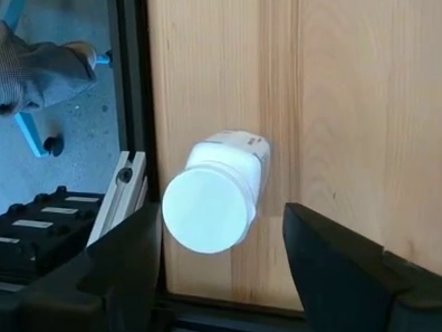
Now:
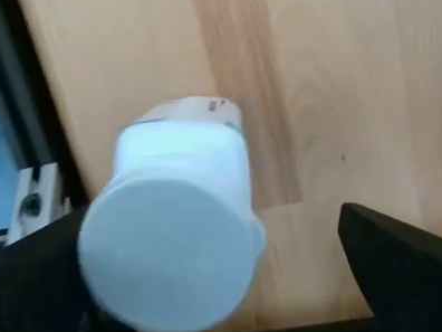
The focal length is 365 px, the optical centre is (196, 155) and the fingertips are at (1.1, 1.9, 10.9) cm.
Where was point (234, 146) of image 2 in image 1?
[255, 169]
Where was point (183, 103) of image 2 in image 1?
[235, 134]
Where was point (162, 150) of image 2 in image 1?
[216, 159]
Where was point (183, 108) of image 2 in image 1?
[234, 138]
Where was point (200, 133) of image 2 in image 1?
[238, 156]
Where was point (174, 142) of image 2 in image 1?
[223, 157]
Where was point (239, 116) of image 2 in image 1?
[268, 152]
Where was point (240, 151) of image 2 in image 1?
[257, 172]
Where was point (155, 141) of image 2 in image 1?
[212, 154]
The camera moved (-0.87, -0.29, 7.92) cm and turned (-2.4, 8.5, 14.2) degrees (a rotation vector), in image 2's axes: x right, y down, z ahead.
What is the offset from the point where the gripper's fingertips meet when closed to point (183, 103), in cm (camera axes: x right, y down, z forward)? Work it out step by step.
Match in image 1: (235, 134)
Lens distortion: small
Corrected for the turn = (235, 134) rotated by (2.4, -8.5, -14.2) degrees = (173, 117)
Shift in y = 117 - 103 = 14 px
Pixels from centre = 117 - 155 = -38 px
Depth = (focal length · move down - pixels from centre · move ahead) / shift = (365 · (-0.29) - (-38) · 7.92) / 14 = (-105.85 - (-300.96)) / 14 = 195.11 / 14 = 13.9 cm
Right of the camera = (x - centre x) · depth / focal length = (183 - 196) · 13.9 / 365 = -0.5 cm
Down from the camera = (y - centre y) · depth / focal length = (103 - 155) · 13.9 / 365 = -2.0 cm
Offset = (right, down, depth) - fingertips = (-0.5, -2.0, 13.9) - (1.1, 1.9, 10.9) = (-1.6, -3.9, 3.0) cm
If I closed now, would that point be between the fingertips? no
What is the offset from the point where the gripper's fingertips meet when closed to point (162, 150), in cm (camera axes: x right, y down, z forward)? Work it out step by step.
Match in image 1: (216, 159)
Lens distortion: small
Corrected for the turn = (216, 159) rotated by (2.4, -8.5, -14.2) degrees = (161, 145)
Shift in y = 145 - 150 = -5 px, too small to triangulate
Depth by eye ≈ 8.9 cm
Right of the camera = (x - centre x) · depth / focal length = (162 - 196) · 8.9 / 365 = -0.8 cm
Down from the camera = (y - centre y) · depth / focal length = (150 - 155) · 8.9 / 365 = -0.1 cm
Offset = (right, down, depth) - fingertips = (-0.8, -0.1, 8.9) - (1.1, 1.9, 10.9) = (-1.9, -2.0, -2.0) cm
If I closed now, would that point be between the fingertips? no
